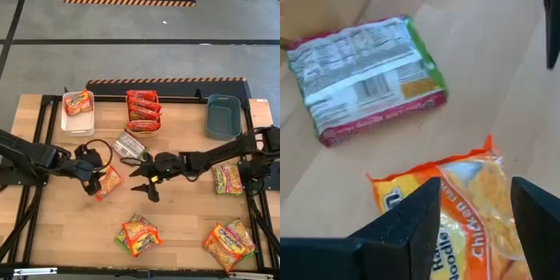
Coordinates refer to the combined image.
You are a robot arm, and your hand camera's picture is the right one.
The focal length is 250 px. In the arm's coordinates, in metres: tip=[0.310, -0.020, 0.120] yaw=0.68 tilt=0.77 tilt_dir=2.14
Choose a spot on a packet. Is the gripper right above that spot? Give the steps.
Packet: pixel (457, 203)
Spot straight below the gripper: (452, 216)
Gap right in the image ≈ 0.004 m
Gap up in the image ≈ 0.010 m
Image right, in the arm's axes = (cos(yaw), sin(yaw)) = (cos(0.68), sin(0.68)) = (0.778, 0.629)
Image up, in the arm's axes = (-sin(yaw), cos(yaw)) = (-0.629, 0.778)
Move = gap right × image right + gap up × image up = 0.004 × (0.778, 0.629) + 0.010 × (-0.629, 0.778) = (-0.003, 0.010) m
Target = tip + move = (0.310, -0.020) + (-0.003, 0.010) = (0.307, -0.010) m
Distance to move = √((-0.003)² + 0.010²) = 0.010 m
Lined up (within 0.02 m)? 0.010 < 0.02, so yes
